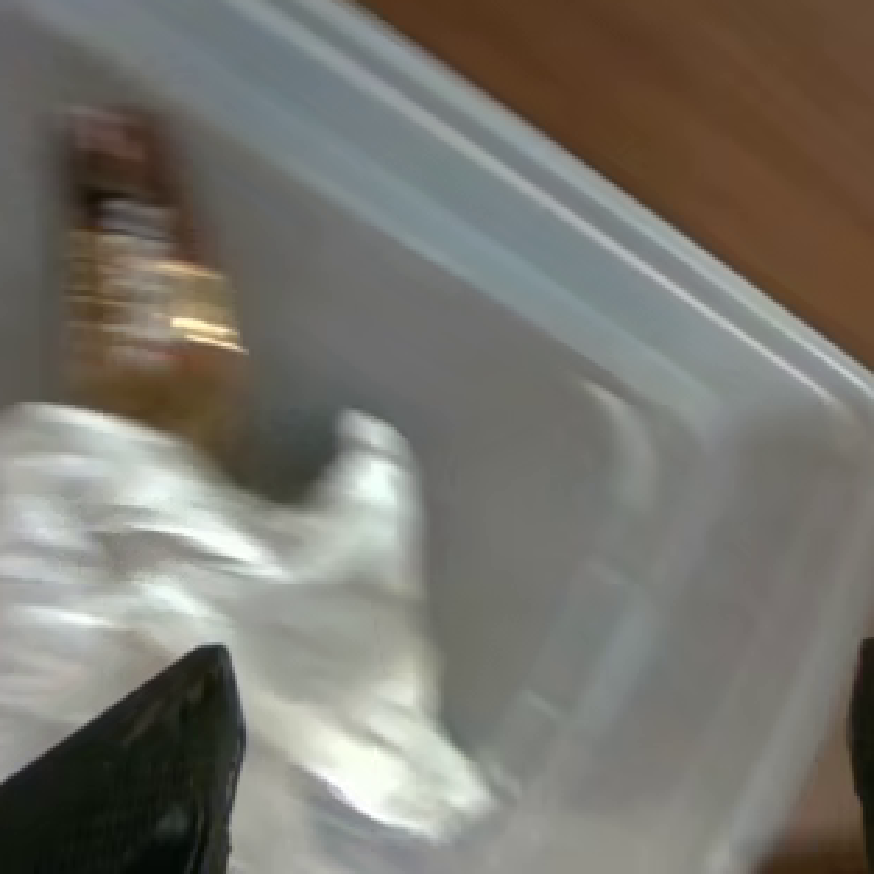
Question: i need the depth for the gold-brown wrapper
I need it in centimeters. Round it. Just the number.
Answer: 25

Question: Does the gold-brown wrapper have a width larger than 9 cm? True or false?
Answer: False.

